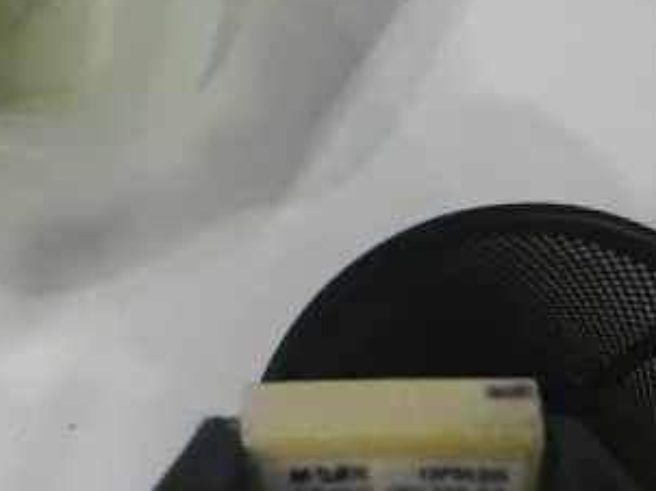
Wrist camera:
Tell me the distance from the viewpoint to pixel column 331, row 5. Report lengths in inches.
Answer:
Close to 11.3 in.
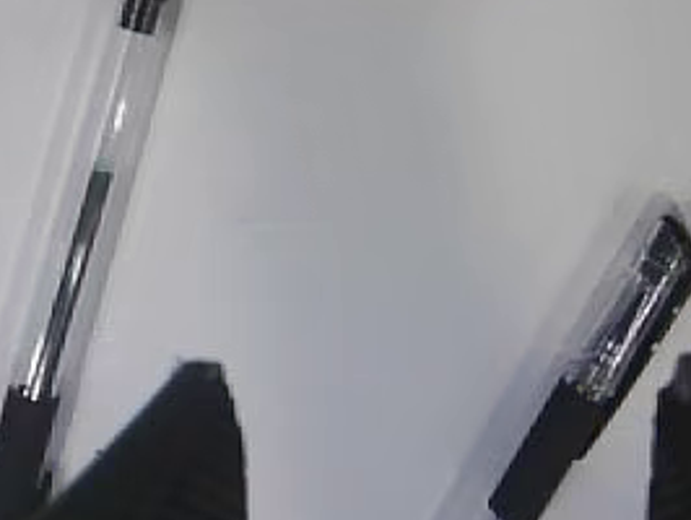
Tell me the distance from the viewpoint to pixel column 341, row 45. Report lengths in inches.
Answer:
Close to 9.7 in.
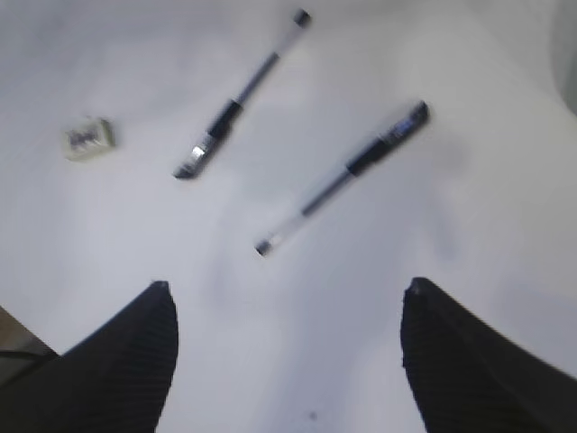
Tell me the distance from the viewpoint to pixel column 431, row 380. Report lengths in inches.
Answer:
Close to 3.9 in.
